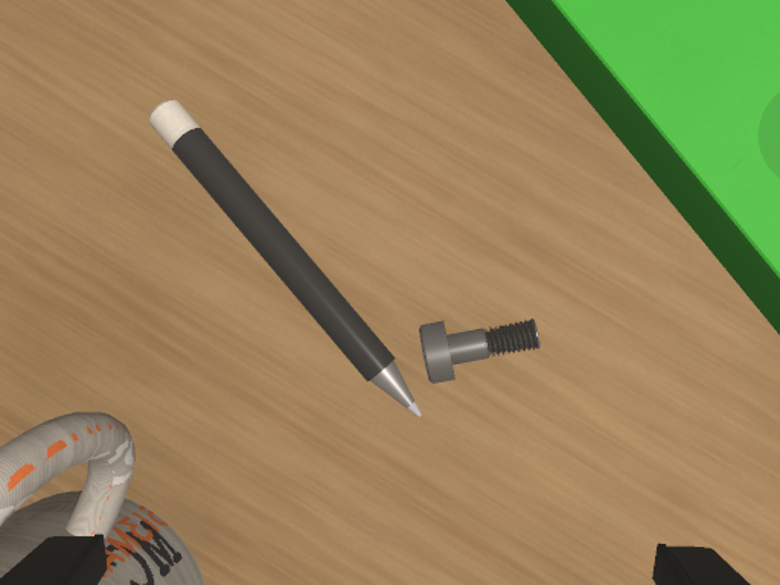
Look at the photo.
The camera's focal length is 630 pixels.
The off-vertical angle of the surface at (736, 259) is 0°.
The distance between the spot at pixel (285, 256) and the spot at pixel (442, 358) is 47 millimetres.
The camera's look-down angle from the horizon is 85°.
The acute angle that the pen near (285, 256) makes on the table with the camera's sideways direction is 50°.
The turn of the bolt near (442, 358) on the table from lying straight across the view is 11°.
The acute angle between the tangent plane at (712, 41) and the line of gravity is 90°.
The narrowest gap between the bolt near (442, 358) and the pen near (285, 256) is 6 millimetres.
